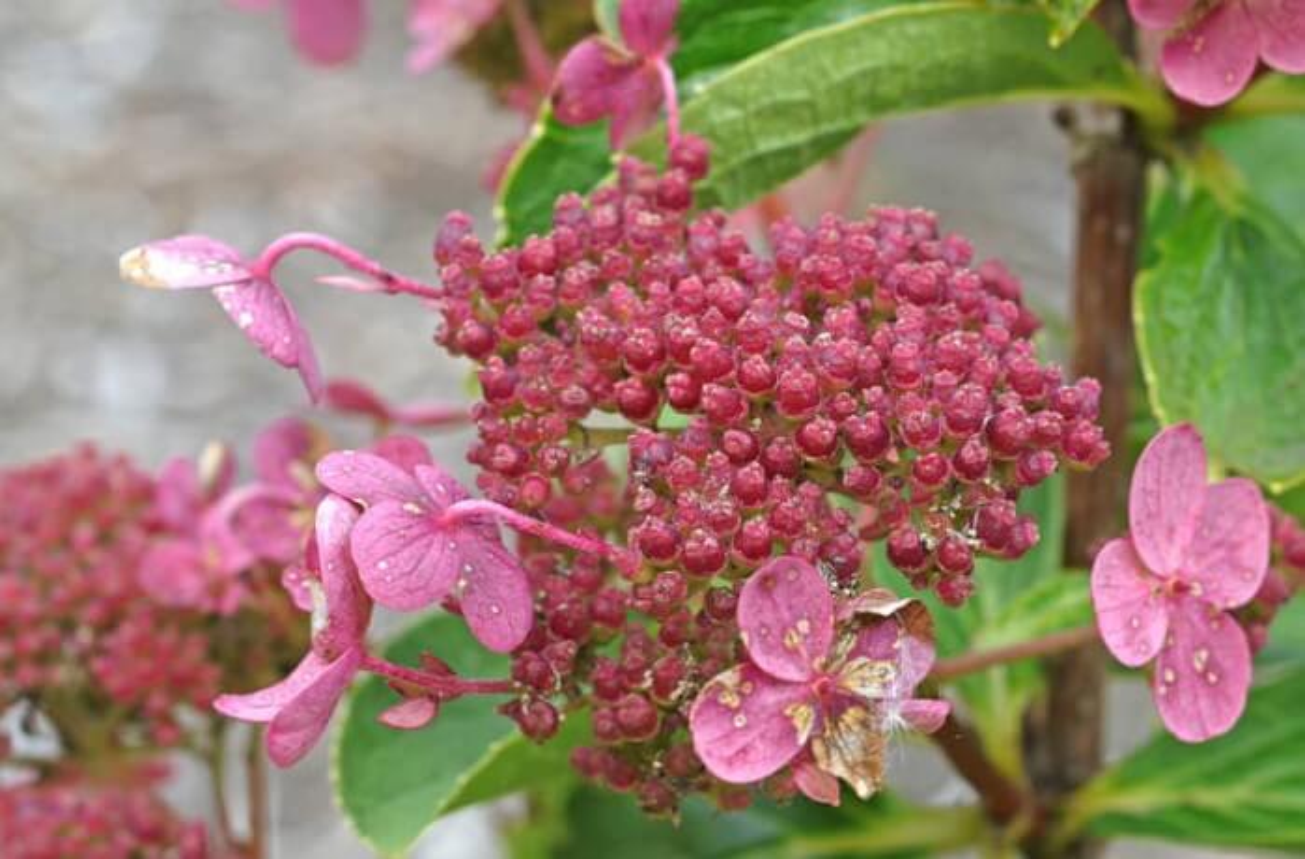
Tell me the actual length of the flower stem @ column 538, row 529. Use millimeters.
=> 19mm
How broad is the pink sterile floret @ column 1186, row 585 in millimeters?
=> 17mm
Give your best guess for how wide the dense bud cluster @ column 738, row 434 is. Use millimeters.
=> 65mm
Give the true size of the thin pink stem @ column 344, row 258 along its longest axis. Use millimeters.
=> 19mm
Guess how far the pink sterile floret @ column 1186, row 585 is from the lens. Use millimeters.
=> 318mm
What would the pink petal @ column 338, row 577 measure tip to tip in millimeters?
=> 15mm
